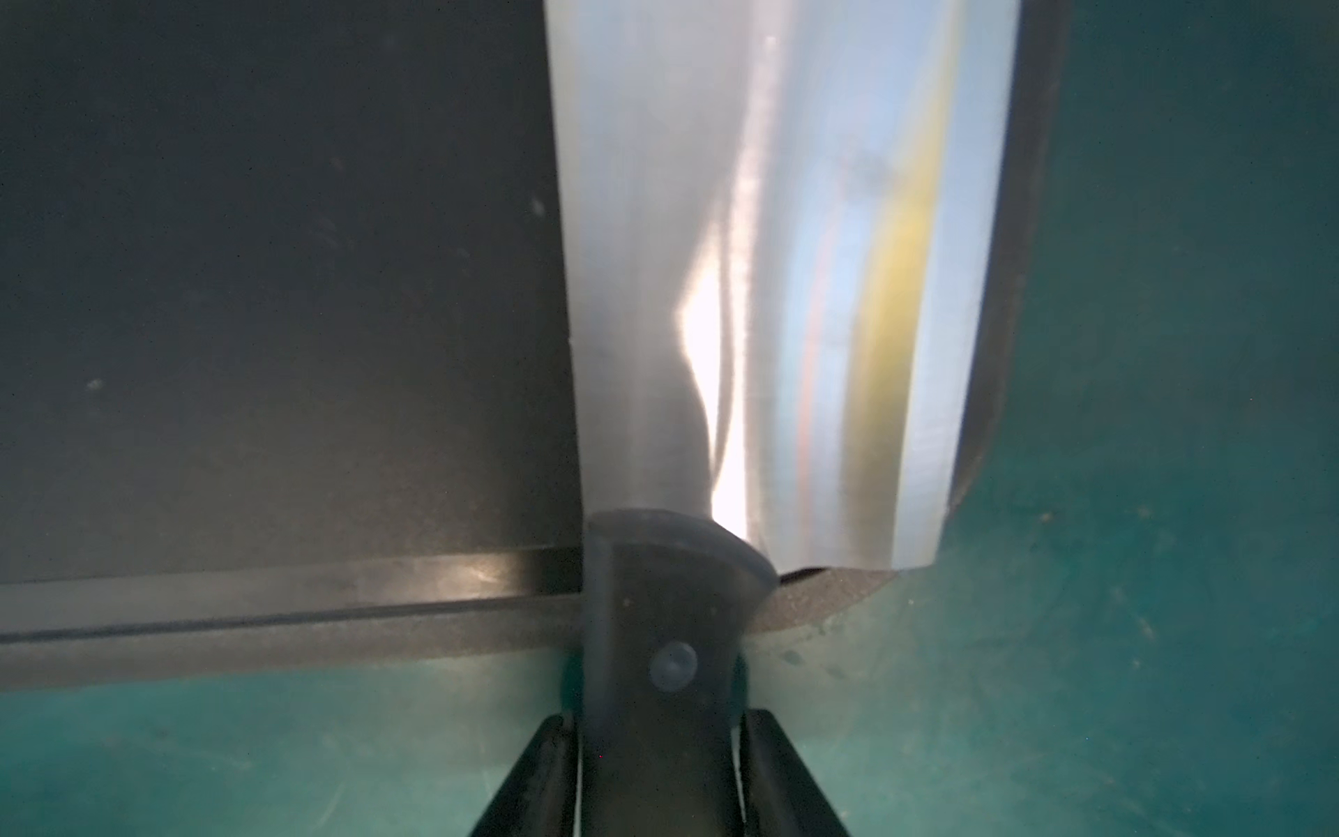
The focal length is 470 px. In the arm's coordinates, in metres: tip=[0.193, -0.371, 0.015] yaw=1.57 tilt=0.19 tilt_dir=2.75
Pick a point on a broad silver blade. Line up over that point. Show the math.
Broad silver blade: pixel (783, 137)
Spot straight below the gripper: (662, 714)
Gap right in the image ≈ 0.018 m
Gap up in the image ≈ 0.096 m
Image right, in the arm's axes = (cos(yaw), sin(yaw)) = (cos(1.57), sin(1.57)) = (0.001, 1.000)
Image up, in the arm's axes = (-sin(yaw), cos(yaw)) = (-1.000, 0.001)
Move = gap right × image right + gap up × image up = 0.018 × (0.001, 1.000) + 0.096 × (-1.000, 0.001) = (-0.096, 0.018) m
Goal = tip + move = (0.193, -0.371) + (-0.096, 0.018) = (0.097, -0.353) m
Distance to move = √((-0.096)² + 0.018²) = 0.098 m
Lined up already (within 0.02 m)? 0.098 ≥ 0.02, so no
